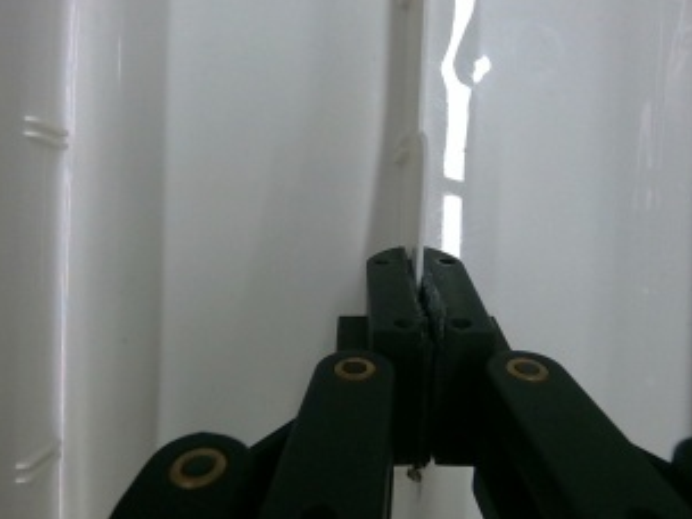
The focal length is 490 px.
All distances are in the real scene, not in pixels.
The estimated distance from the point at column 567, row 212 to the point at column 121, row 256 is 6.4 inches.
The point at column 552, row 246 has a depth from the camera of 7.0 inches.
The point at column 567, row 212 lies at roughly 7.0 inches from the camera.
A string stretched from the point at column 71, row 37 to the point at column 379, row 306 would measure 6.1 inches.
